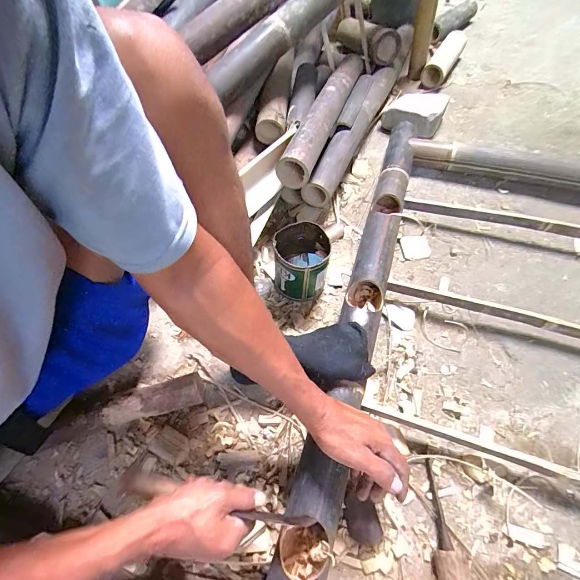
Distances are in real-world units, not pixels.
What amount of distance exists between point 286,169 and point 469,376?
1.601ft

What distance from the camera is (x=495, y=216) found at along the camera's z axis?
2.210 ft

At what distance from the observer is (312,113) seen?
70.2 centimetres

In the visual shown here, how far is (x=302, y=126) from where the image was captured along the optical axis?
669 mm

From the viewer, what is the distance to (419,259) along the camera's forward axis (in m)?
0.683

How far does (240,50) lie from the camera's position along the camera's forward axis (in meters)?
0.710

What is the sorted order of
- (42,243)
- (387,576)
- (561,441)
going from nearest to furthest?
(42,243)
(387,576)
(561,441)

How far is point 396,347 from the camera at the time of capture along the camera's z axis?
589mm

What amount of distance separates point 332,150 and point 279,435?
0.590 meters

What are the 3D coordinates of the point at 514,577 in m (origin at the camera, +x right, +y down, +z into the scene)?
(0.282, 0.363, 0.419)

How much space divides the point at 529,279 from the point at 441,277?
0.525ft

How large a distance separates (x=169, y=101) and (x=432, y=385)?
537mm

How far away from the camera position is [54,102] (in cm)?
17.3

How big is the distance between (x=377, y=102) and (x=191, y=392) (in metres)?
0.792

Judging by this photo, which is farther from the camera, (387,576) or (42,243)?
(387,576)

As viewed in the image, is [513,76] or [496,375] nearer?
[496,375]

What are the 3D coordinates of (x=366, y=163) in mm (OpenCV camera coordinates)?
(198, -327, 859)

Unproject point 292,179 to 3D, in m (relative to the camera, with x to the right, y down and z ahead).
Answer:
(0.006, -0.211, 0.638)

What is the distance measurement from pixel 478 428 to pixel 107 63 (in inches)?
24.12

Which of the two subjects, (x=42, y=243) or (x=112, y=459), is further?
(x=112, y=459)

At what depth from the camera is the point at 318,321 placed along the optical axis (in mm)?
621

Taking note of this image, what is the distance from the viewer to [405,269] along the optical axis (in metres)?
0.680

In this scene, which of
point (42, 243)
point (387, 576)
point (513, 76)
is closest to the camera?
point (42, 243)
